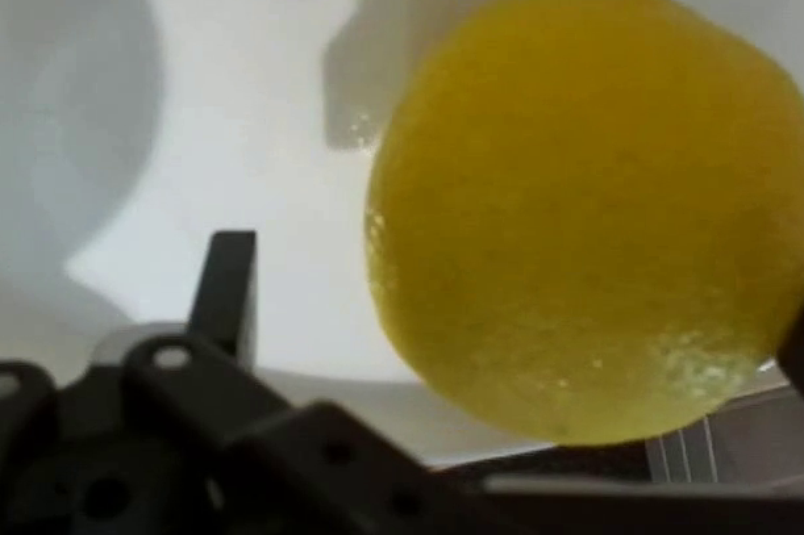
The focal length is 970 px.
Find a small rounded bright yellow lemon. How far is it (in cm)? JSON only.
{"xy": [598, 213], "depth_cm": 14.1}
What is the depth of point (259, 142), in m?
0.181
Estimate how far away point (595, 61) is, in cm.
14.6
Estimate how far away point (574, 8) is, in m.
0.153
